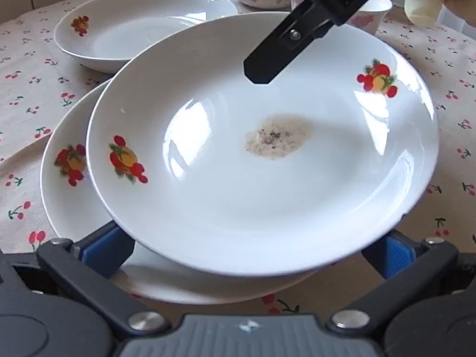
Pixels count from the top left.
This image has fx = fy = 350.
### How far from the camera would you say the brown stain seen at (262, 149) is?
Depth: 180 mm.

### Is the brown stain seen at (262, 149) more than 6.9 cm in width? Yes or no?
No

